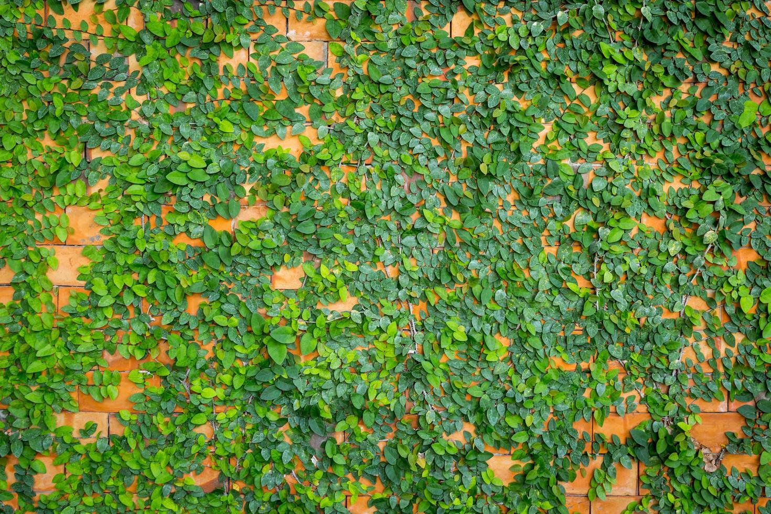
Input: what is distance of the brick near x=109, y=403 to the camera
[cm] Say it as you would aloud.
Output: one hundred three centimetres
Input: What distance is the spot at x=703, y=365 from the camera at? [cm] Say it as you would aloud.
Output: one hundred seven centimetres
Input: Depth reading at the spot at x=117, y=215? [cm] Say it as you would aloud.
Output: one hundred centimetres
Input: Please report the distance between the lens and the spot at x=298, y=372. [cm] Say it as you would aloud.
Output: one hundred centimetres
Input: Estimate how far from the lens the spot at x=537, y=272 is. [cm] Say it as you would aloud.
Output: one hundred two centimetres
